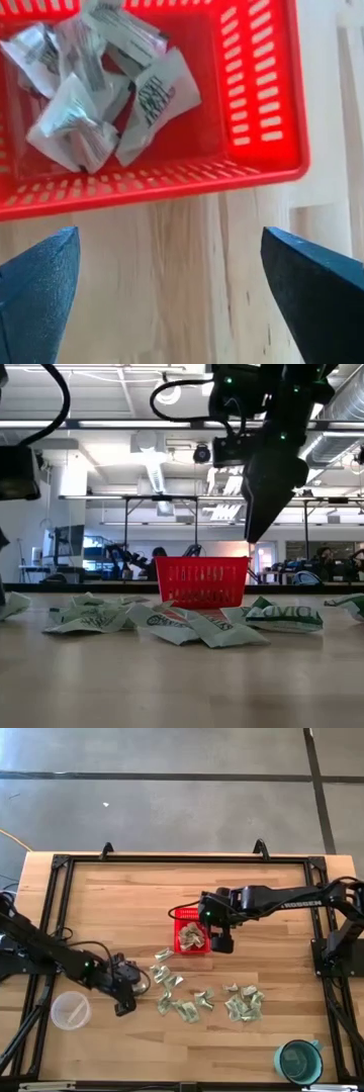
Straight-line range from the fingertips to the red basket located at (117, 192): 37 mm.
